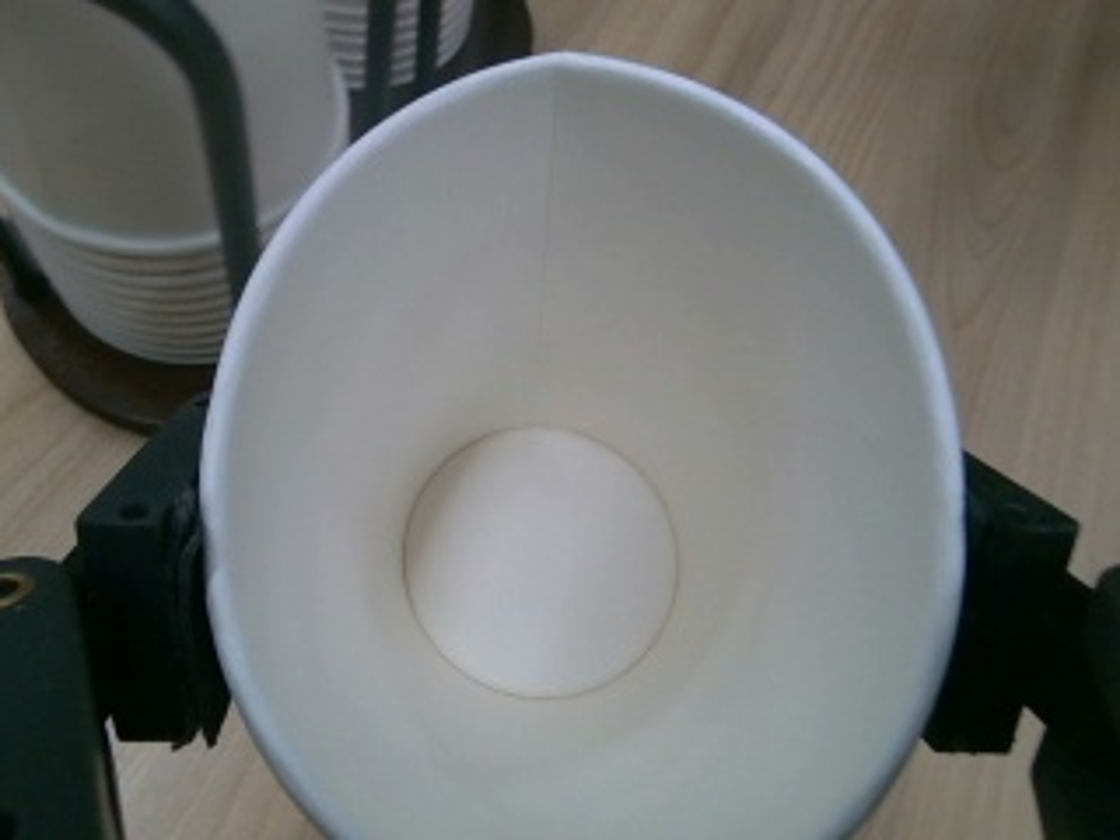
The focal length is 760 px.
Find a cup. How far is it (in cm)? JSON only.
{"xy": [586, 456], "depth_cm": 14.0}
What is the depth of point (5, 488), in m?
0.184
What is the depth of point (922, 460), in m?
0.072
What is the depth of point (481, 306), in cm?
10.2
